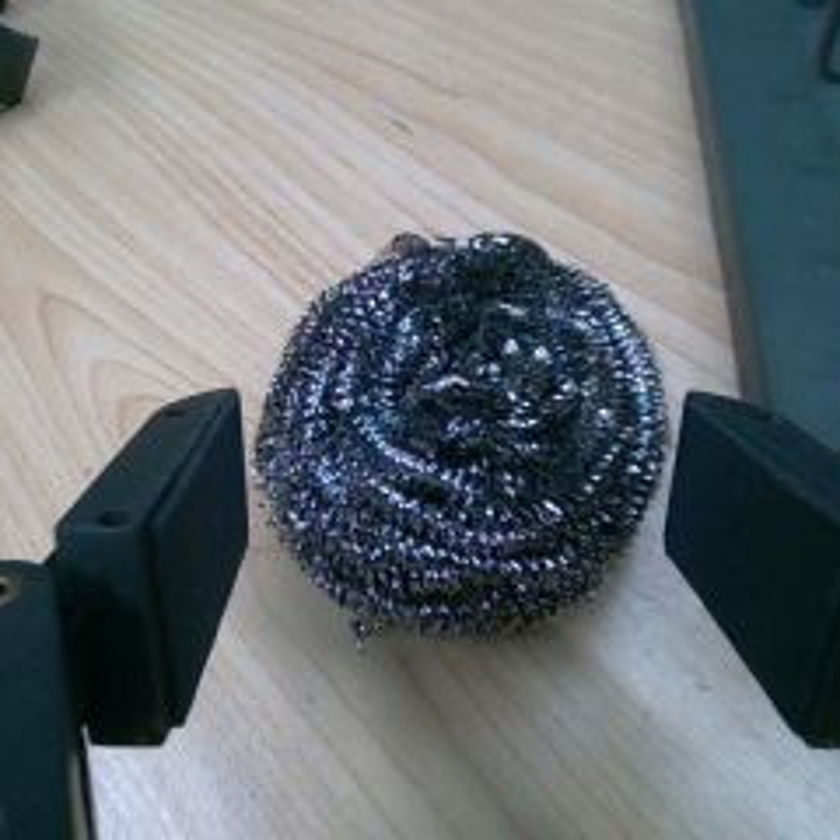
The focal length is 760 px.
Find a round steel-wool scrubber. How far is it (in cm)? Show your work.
Location: (463, 439)
Opposite edges: (260, 435), (663, 435)
Apparent size = 663 − 260 = 403 px
True size ≈ 5.1 cm
Distance = focal length × true size ÷ apparent size = 760 × 5.1 ÷ 403 = 9.6 cm
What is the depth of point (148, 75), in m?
0.25
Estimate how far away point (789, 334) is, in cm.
14.1
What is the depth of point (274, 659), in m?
0.13
